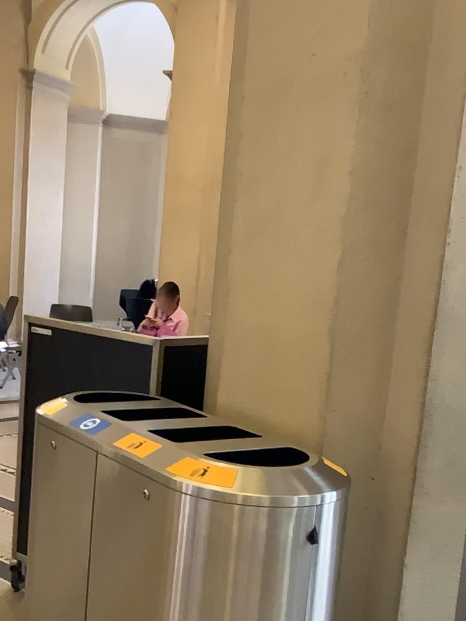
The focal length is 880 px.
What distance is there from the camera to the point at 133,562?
85.0 inches

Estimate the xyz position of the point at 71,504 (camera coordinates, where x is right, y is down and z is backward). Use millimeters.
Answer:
(-458, 550, -2462)

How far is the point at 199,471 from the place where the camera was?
2.10m

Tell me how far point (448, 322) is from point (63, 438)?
1123 mm

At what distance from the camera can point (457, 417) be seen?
2.41 metres

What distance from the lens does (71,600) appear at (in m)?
2.51

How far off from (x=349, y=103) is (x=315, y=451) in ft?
3.22

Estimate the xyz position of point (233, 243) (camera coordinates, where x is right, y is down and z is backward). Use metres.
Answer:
(0.00, -0.21, -2.88)

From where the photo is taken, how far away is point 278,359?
270 cm

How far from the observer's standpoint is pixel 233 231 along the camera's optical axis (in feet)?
9.43

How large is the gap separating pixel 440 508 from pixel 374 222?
823 millimetres

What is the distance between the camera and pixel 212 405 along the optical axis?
10.5 feet

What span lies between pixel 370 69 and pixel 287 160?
15.1 inches

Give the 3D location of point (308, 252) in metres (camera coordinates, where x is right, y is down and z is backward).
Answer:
(0.22, -0.17, -2.61)

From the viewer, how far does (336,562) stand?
2.60m

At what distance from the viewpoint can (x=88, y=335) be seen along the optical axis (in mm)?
3442
